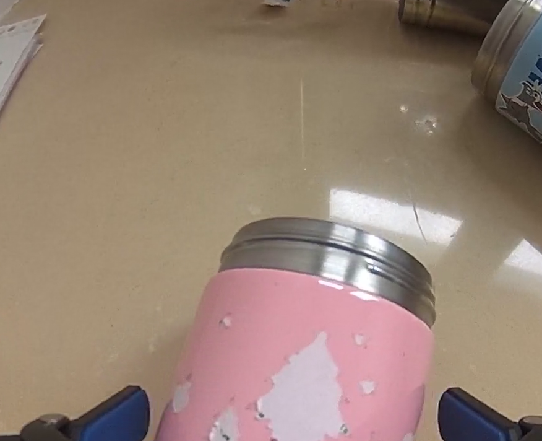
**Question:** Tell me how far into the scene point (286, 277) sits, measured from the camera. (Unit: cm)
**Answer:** 11.4 centimetres.

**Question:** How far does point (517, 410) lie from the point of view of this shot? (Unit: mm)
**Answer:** 175 millimetres.

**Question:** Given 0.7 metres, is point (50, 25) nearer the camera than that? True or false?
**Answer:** True.

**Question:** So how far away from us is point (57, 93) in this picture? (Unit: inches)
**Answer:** 11.7 inches.

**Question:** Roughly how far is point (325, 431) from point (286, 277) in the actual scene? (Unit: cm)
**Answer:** 3.9 centimetres.

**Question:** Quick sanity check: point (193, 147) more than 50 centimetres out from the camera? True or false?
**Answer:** False.

